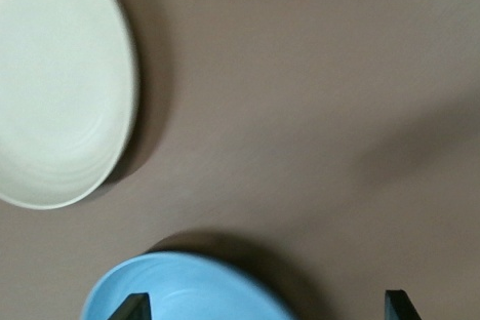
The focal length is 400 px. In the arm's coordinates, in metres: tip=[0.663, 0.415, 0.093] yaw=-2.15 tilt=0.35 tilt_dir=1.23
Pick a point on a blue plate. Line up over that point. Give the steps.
Blue plate: at (160, 315)
Where the gripper would land: (328, 216)
Gap right in the image ≈ -0.131 m
Gap up in the image ≈ -0.093 m
Image right, in the arm's axes = (cos(yaw), sin(yaw)) = (cos(-2.15), sin(-2.15)) = (-0.547, -0.837)
Image up, in the arm's axes = (-sin(yaw), cos(yaw)) = (0.837, -0.547)
Move = gap right × image right + gap up × image up = -0.131 × (-0.547, -0.837) + (-0.093) × (0.837, -0.547) = (-0.006, 0.161) m
New position = tip + move = (0.663, 0.415) + (-0.006, 0.161) = (0.657, 0.576) m
Distance to move = √((-0.006)² + 0.161²) = 0.161 m
Lined up before moving (within 0.02 m)? 0.161 ≥ 0.02, so no
